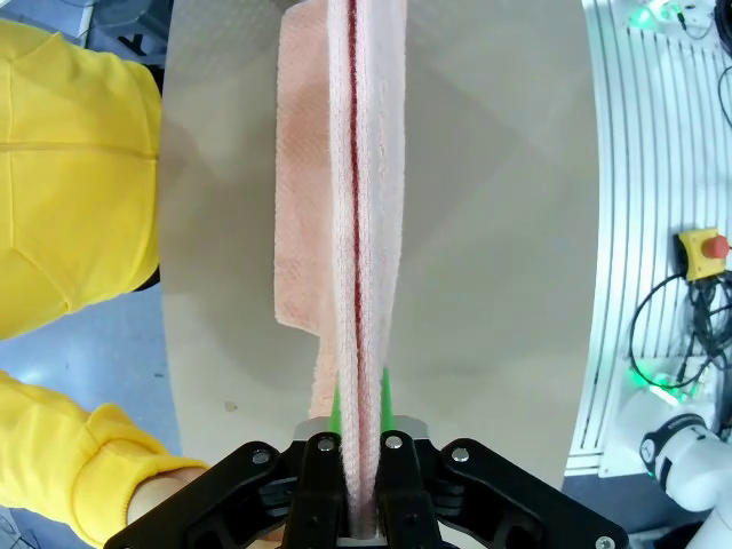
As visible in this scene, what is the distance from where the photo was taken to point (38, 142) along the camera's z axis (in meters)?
0.321

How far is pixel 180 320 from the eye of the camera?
56.1 centimetres

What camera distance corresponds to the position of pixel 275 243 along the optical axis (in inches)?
20.22

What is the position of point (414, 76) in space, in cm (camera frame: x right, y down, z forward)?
(6.1, -25.4, 47.1)

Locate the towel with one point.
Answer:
(372, 229)

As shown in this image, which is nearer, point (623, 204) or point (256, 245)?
point (256, 245)

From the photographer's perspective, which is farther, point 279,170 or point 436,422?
point 436,422

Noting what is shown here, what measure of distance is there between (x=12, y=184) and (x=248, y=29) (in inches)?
14.49

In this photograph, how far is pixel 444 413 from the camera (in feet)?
1.739

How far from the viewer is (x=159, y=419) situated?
1622 mm

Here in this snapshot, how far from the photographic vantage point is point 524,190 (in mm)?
474

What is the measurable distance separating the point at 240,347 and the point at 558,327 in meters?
0.426

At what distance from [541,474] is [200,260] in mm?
576

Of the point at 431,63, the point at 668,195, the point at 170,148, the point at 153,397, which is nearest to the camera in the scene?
the point at 431,63

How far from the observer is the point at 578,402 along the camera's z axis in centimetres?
50.2

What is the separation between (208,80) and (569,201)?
0.505 meters

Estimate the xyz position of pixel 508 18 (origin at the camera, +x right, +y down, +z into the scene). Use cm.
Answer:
(18.5, -34.0, 44.2)

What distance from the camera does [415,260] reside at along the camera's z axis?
19.88 inches
